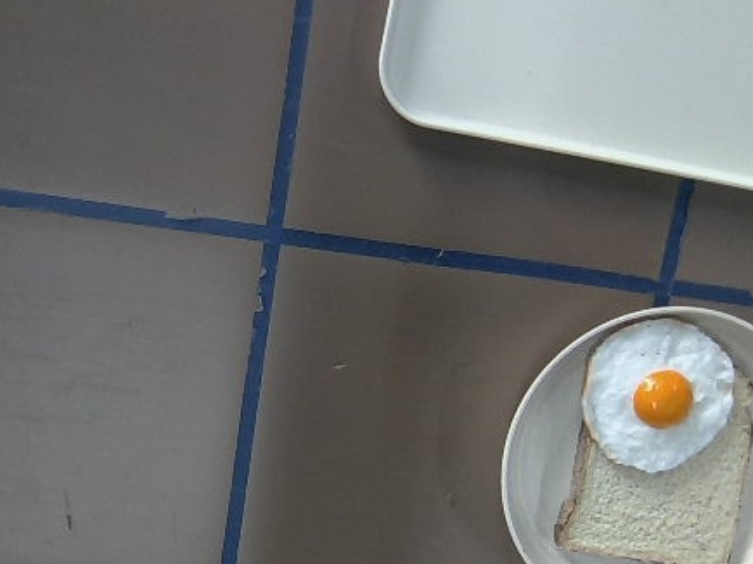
If this photo were flipped upside down, would the egg located at (656, 393) appear above the bread located at (672, 518)? no
Suppose the picture is drawn on a screen starting at its bottom row. Which shows up first, the bread located at (672, 518) or the egg located at (656, 393)? the bread
